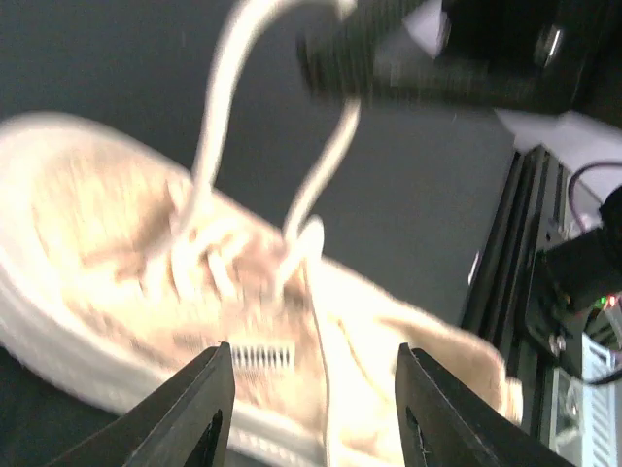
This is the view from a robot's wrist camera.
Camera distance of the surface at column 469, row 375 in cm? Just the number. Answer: 16.5
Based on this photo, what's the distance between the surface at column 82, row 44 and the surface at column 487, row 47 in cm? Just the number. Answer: 24.9
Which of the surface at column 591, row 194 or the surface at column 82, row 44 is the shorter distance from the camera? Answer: surface at column 82, row 44
